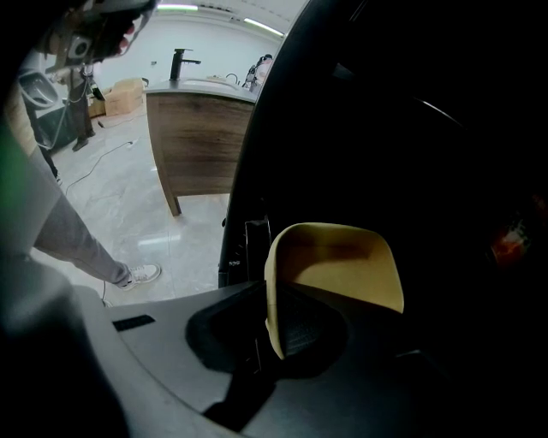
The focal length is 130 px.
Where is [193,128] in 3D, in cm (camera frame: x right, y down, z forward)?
(-31.9, -35.8, 41.2)

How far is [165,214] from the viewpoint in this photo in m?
0.77

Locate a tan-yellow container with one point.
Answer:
(342, 266)

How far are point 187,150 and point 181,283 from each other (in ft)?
2.27

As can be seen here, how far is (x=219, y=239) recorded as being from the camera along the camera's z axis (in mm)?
836

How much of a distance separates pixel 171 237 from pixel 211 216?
0.31 m

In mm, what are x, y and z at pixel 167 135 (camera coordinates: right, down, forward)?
(-420, -329, 380)

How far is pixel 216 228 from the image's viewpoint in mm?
870

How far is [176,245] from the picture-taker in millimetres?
700

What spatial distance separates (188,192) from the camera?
26.56 inches

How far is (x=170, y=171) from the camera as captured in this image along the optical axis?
51.7 cm

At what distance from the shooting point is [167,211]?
2.576 ft

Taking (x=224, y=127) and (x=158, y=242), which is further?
(x=158, y=242)

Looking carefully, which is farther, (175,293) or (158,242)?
(158,242)

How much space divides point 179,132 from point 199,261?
0.69m

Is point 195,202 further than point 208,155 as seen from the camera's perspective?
Yes

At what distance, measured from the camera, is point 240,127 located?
1.622 feet

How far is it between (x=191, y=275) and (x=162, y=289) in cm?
18.9
